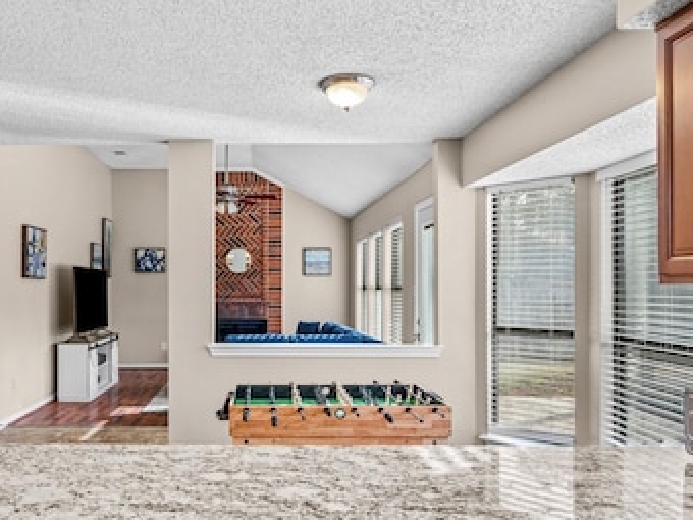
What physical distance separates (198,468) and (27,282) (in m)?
5.59

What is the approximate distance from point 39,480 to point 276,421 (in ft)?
5.38

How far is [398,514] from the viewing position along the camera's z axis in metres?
1.39

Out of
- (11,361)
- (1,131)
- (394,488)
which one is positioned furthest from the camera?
(11,361)

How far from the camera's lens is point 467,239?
4.91m

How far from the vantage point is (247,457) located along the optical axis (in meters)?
1.79

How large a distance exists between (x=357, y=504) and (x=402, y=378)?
3.28 meters

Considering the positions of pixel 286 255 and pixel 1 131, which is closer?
pixel 1 131

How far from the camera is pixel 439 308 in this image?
4807mm

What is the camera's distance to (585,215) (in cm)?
426

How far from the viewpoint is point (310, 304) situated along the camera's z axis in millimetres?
10620

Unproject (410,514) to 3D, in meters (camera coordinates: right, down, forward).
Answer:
(0.12, 0.51, 1.39)

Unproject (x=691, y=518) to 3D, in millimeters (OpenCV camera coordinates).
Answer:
(665, 508, 1438)

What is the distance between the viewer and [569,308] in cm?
437

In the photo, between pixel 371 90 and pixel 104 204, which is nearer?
pixel 371 90

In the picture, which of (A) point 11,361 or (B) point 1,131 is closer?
(B) point 1,131

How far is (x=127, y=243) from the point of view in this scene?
400 inches

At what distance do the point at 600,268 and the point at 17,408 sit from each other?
201 inches

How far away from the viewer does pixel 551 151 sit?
11.9 feet

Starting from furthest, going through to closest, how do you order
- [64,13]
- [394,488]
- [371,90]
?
1. [371,90]
2. [64,13]
3. [394,488]

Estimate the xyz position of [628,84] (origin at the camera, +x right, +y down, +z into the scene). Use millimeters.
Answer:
(1052, -660, 2827)

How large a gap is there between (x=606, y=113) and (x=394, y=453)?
1.81 m

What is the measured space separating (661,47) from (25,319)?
6.10 meters
